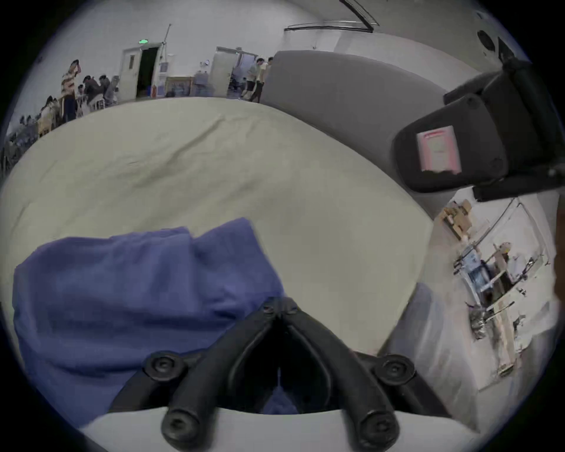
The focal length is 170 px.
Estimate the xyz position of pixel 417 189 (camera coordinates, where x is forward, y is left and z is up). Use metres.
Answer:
(0.508, -0.530, 0.145)

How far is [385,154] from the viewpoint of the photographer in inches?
23.15

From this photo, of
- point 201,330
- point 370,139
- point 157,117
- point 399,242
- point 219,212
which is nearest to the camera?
point 201,330

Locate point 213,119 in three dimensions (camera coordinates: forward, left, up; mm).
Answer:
(454, 230, 361)

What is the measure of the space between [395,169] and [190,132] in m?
0.74

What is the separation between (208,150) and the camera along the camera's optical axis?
11.08 inches

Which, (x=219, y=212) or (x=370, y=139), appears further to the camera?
(x=370, y=139)

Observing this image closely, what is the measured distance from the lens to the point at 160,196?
0.554 feet

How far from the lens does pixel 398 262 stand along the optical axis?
24.0 centimetres

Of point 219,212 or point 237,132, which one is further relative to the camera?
point 237,132

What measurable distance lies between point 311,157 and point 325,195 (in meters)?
0.18

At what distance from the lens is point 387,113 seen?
504mm

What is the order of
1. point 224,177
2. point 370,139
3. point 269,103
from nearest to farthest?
point 224,177
point 370,139
point 269,103

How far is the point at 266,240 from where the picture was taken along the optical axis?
19.0 centimetres

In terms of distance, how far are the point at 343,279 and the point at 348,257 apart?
36mm

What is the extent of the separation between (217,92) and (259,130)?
723.7 centimetres

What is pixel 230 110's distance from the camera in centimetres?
62.3

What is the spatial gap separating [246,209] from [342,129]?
30.33 inches

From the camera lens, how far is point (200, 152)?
27.0 cm

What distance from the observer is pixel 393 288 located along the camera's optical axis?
0.20 metres

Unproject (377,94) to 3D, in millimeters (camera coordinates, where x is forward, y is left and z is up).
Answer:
(500, -413, 580)

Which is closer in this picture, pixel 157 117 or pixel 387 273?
pixel 387 273

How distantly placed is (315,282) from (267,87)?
4.784ft
